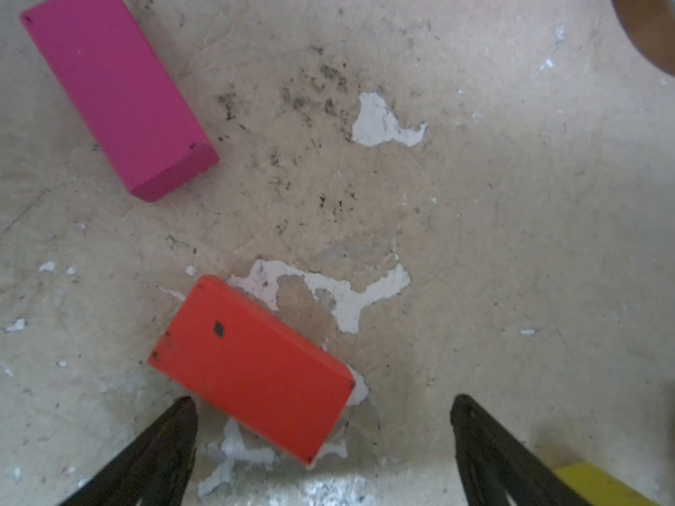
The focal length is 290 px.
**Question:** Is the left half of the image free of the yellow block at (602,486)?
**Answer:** yes

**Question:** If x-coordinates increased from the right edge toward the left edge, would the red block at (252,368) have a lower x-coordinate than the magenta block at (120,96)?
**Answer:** yes

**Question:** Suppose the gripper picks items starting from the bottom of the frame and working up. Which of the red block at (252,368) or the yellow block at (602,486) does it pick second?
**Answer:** the red block

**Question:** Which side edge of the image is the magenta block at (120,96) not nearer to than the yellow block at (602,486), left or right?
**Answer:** right

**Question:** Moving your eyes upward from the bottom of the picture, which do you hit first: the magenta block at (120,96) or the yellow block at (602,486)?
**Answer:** the yellow block

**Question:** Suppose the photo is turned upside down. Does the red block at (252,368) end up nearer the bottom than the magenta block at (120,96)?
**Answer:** no

